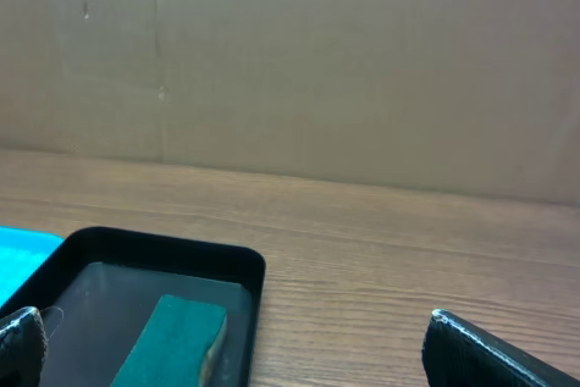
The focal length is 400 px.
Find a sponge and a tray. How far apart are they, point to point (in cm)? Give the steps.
Sponge: pixel (160, 380), depth ≈ 25.1 cm
Tray: pixel (98, 285), depth ≈ 37.3 cm
Offset across the image ≈ 8.6 cm
Depth offset = 37.3 - 25.1 = 12.2 cm
Distance = √(offset across the image² + depth offset²) = √(8.6² + 12.2²) = 14.9 cm
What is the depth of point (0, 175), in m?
0.577
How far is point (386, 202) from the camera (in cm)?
57.0
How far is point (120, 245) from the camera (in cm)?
38.9
